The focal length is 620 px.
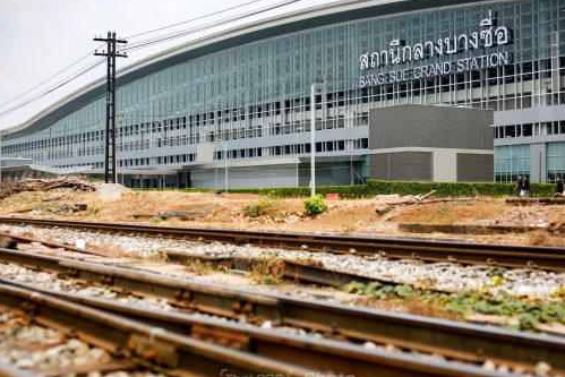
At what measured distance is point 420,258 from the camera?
1340 centimetres

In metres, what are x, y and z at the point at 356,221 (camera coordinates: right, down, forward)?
(3.24, 1.44, 27.46)

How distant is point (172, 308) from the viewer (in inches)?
318

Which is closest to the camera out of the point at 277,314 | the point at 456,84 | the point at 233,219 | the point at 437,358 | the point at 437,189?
the point at 437,358

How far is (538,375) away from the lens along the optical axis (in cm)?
510

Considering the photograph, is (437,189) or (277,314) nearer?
(277,314)

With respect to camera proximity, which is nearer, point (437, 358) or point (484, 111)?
point (437, 358)

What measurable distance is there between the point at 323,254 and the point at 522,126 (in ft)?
186

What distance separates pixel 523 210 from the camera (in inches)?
993

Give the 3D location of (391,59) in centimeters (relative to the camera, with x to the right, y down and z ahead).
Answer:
(1337, -1588, 7626)

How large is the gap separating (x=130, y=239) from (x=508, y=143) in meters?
55.0

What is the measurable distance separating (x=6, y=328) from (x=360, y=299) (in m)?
4.44

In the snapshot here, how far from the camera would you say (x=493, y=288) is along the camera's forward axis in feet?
32.9

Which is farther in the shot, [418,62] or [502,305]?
[418,62]

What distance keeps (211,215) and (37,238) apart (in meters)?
13.0

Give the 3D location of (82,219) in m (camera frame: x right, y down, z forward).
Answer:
(-10.41, 1.58, 32.58)

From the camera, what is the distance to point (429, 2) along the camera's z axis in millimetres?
73068

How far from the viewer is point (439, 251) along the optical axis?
1381 centimetres

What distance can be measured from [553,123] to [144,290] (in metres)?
62.2

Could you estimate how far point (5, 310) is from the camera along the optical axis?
782cm

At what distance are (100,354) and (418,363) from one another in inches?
119

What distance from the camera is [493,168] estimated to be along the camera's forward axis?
58.1 metres

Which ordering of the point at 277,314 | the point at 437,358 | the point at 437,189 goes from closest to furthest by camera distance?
the point at 437,358 → the point at 277,314 → the point at 437,189
